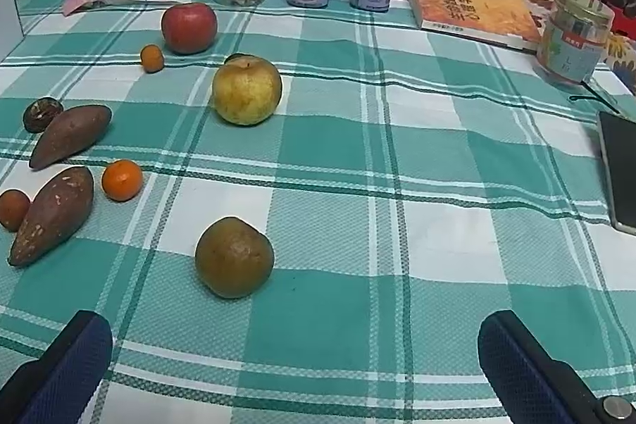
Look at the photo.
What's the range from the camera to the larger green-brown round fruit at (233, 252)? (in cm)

24.8 cm

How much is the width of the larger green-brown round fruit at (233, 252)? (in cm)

4.7 cm

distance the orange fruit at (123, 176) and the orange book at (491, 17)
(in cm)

59.2 cm

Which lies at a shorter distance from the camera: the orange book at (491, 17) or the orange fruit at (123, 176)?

the orange fruit

